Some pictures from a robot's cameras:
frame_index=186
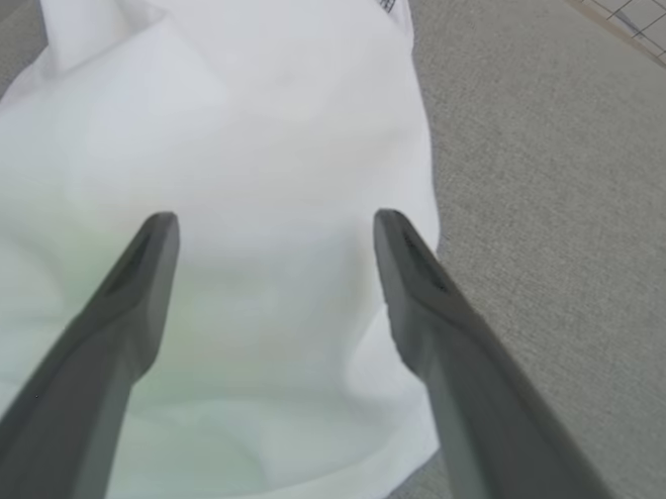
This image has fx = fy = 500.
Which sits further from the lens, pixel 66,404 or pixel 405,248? Pixel 405,248
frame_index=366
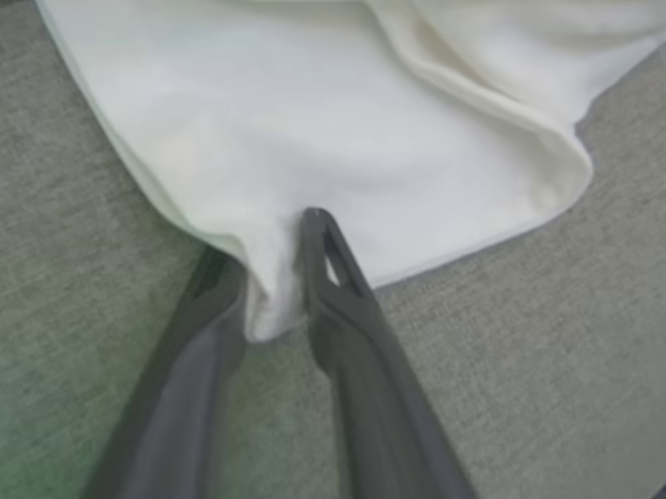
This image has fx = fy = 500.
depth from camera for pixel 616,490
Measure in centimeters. Around 14.0 centimetres
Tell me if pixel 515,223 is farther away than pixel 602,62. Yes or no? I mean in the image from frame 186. No
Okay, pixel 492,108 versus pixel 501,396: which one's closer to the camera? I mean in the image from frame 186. Pixel 501,396
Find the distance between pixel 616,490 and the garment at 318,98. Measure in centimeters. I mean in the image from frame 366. Around 12.4 centimetres
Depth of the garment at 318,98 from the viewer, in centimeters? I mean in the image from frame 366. Around 9.7 centimetres
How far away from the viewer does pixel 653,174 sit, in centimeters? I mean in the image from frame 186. Around 27.3 centimetres
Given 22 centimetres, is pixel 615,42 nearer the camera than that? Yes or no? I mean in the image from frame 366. Yes
